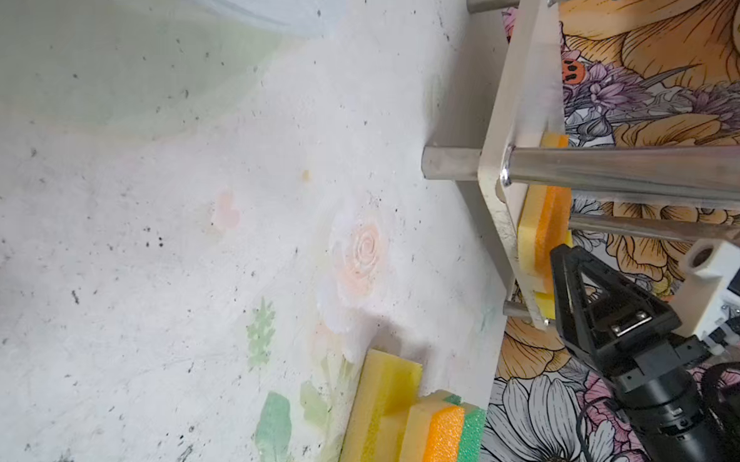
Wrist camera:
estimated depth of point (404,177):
34 cm
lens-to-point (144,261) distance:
15 cm
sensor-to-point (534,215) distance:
43 cm
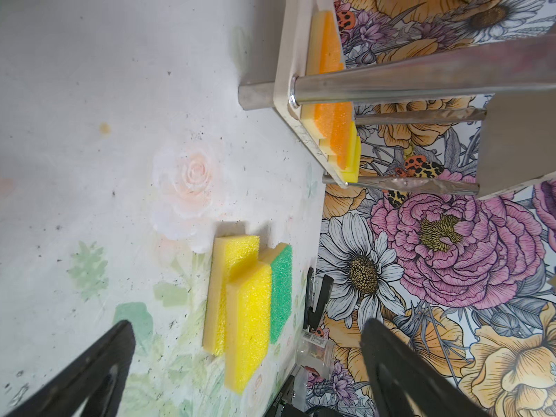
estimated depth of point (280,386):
52 cm
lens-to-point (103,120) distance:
13 cm
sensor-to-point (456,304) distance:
67 cm
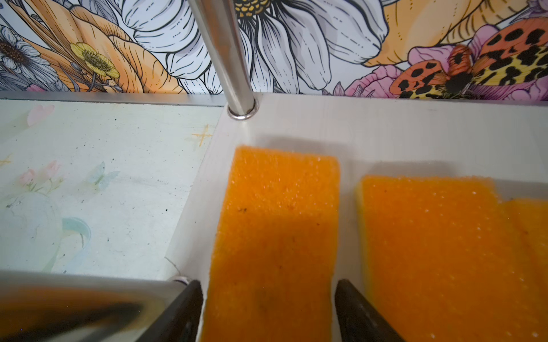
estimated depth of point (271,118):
18 cm
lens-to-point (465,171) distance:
14 cm
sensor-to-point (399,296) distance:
9 cm
